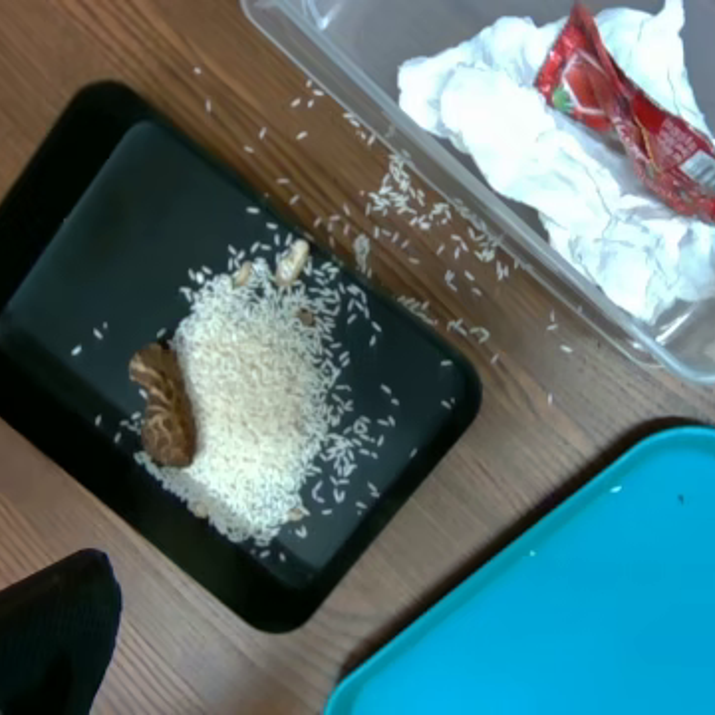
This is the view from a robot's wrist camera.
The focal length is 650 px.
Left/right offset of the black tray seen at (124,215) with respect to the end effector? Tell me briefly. Looks like 0.180 meters left.
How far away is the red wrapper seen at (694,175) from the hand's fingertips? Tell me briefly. About 0.268 meters from the red wrapper.
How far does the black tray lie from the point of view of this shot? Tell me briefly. 0.375 meters or so.
